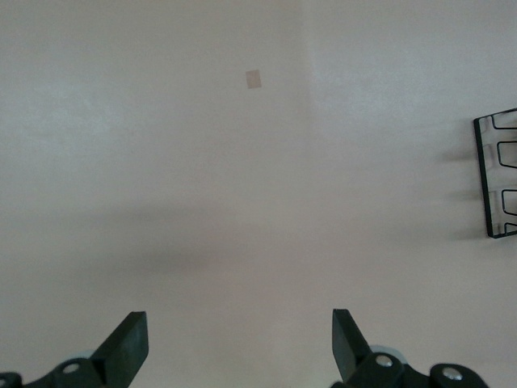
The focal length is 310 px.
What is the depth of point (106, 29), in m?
0.53
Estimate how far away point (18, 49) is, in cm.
53.5
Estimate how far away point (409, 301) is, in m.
0.61
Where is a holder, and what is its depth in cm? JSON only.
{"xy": [497, 174], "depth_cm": 56.8}
